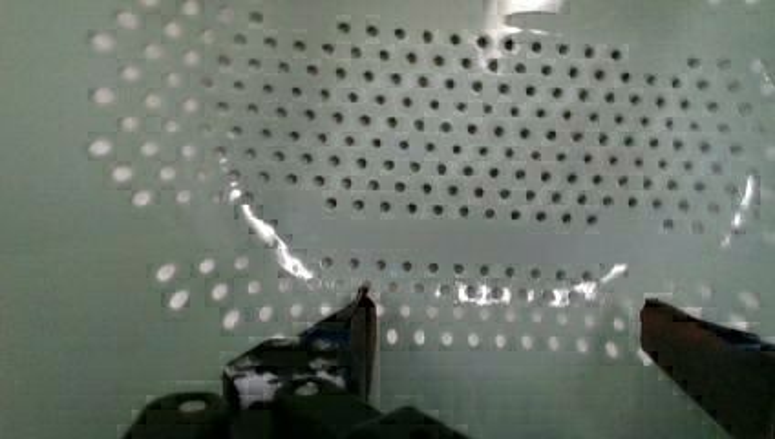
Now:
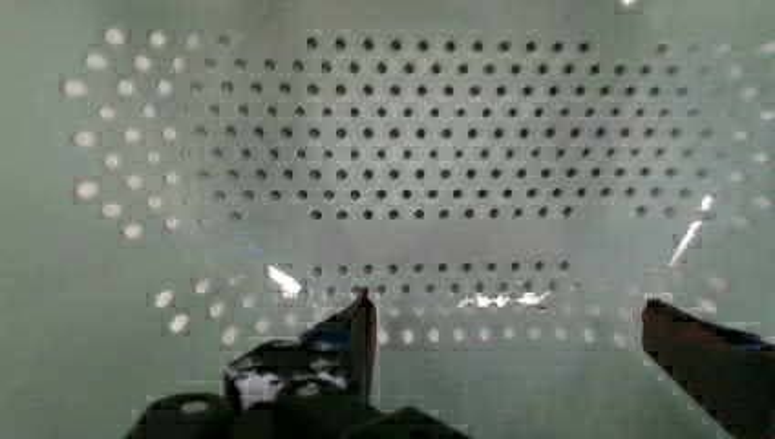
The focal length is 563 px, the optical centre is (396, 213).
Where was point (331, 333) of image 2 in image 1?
on the gripper
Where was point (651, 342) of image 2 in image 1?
on the gripper
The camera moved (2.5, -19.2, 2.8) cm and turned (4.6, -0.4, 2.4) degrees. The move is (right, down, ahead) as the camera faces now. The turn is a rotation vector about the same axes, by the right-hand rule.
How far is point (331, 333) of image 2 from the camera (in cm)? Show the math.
In image 1: it moves with the camera, so can't triangulate
Depth ≈ 13.1 cm
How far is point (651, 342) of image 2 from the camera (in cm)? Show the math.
In image 1: it moves with the camera, so can't triangulate
Depth ≈ 16.1 cm
